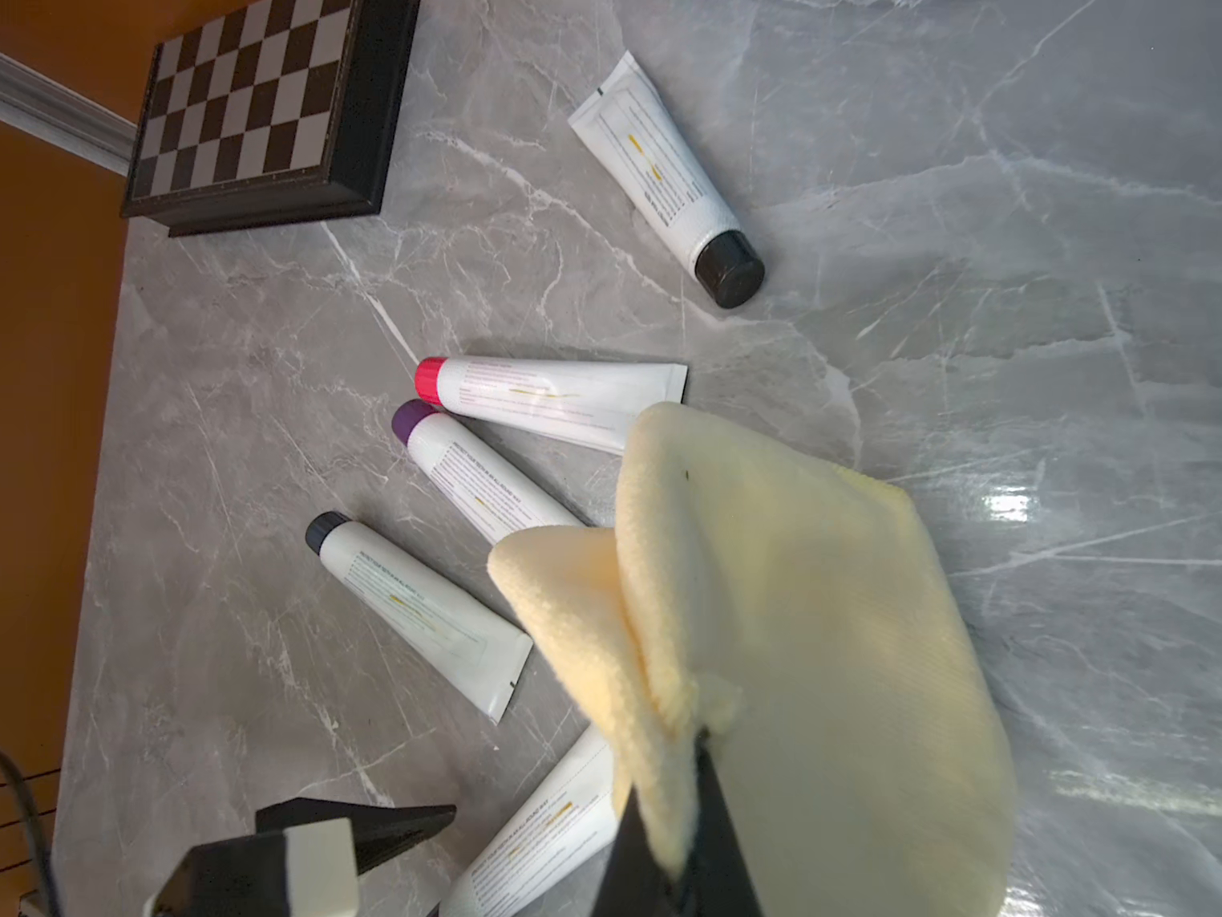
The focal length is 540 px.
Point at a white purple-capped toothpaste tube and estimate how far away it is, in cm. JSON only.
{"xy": [487, 486], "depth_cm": 29.6}
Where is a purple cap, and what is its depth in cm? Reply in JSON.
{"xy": [412, 412], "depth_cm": 31.8}
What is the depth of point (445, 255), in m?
0.363
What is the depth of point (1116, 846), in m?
0.185
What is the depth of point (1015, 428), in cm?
21.1
